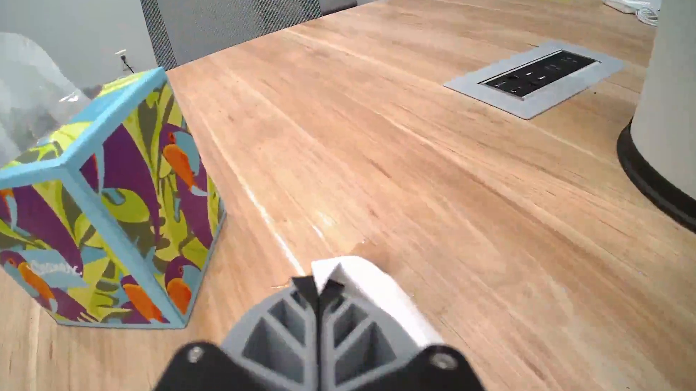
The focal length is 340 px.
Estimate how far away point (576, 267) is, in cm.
19.8
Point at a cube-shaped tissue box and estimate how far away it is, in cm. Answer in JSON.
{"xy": [102, 219], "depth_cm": 15.4}
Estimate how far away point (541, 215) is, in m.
0.23
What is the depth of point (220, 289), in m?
0.23
